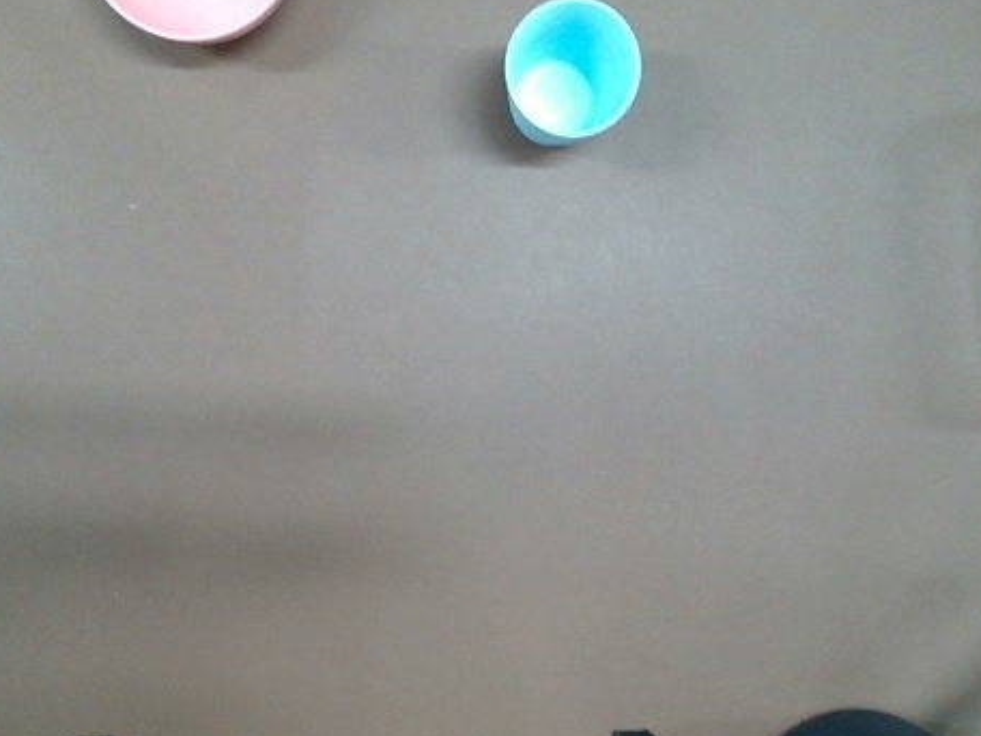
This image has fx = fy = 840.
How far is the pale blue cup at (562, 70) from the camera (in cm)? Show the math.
Physical size ≈ 8.8 cm
Endpoints: (507, 85), (640, 51)
Size in pixels = √((640 - 507)² + (85 - 51)²) = 137 px
Distance from the camera = focal length × physical size / size in pixels = 840 × 8.8 / 137 = 54.0 cm
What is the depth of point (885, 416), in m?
0.586
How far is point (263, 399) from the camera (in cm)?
59.4
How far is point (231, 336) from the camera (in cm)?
58.8
